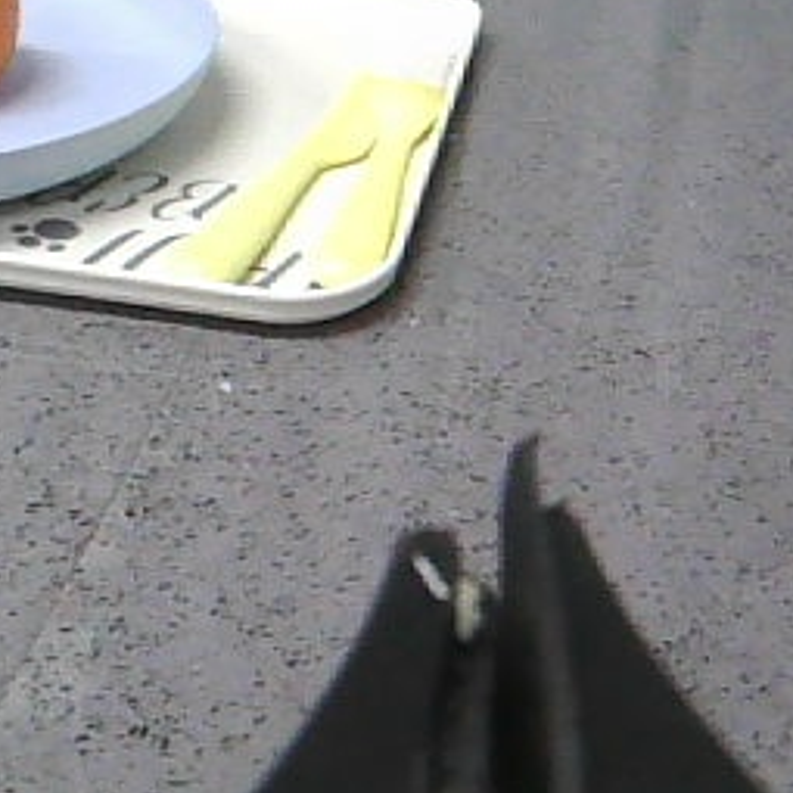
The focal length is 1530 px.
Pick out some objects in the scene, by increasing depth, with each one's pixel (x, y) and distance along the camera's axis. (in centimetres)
yellow plastic utensil: [359, 241]; 46.2 cm
yellow plastic utensil: [247, 225]; 46.9 cm

